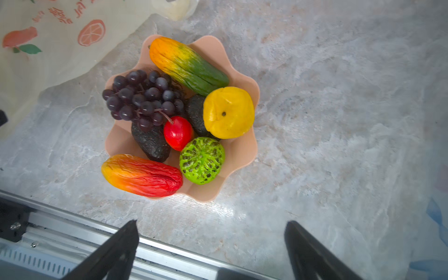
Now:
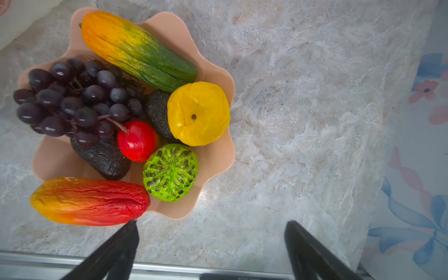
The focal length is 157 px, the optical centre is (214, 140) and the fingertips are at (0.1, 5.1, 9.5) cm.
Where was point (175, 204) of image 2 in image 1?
[202, 187]
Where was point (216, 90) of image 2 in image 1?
[243, 93]
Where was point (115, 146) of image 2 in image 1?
[161, 135]
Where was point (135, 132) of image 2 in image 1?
[178, 124]
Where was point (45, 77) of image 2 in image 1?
[123, 81]
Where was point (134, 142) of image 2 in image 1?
[176, 132]
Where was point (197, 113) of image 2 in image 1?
[226, 111]
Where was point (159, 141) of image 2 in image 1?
[194, 134]
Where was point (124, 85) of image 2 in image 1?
[172, 89]
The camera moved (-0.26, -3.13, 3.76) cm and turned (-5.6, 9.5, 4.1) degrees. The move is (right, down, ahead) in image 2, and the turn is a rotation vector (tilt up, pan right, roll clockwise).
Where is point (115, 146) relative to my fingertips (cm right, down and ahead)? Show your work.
Match in image 1: (161, 135)
Lens distortion: small
Without the rotation = (161, 135) rotated by (5.6, -9.5, -4.1) degrees = (129, 124)
Disparity in y = 124 - 146 = -22 px
Pixels from centre = 124 - 140 = -16 px
Depth = (focal length · move down - pixels from centre · move ahead) / disparity = (157 · (-3.13) - (-16) · 3.76) / (-22) = (-491.41 - (-60.16)) / (-22) = -431.25 / (-22) = 19.6 cm
Right of the camera ≈ -12.2 cm
Down from the camera ≈ 0.7 cm
Offset = (right, down, depth) - fingertips = (-12.2, 0.7, 19.6) - (0.1, 5.1, 9.5) = (-12.3, -4.4, 10.1) cm
Is that point where the fingertips would close? no
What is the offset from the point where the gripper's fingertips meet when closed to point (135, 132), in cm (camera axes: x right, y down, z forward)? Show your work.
Match in image 1: (178, 124)
Lens distortion: small
Without the rotation = (178, 124) rotated by (5.6, -9.5, -4.1) degrees = (147, 111)
Disparity in y = 111 - 132 = -21 px
Pixels from centre = 111 - 140 = -29 px
Depth = (focal length · move down - pixels from centre · move ahead) / disparity = (157 · (-3.13) - (-29) · 3.76) / (-21) = (-491.41 - (-109.04)) / (-21) = -382.37 / (-21) = 18.2 cm
Right of the camera ≈ -9.0 cm
Down from the camera ≈ -0.8 cm
Offset = (right, down, depth) - fingertips = (-9.0, -0.8, 18.2) - (0.1, 5.1, 9.5) = (-9.1, -5.9, 8.7) cm
Is that point where the fingertips would close? no
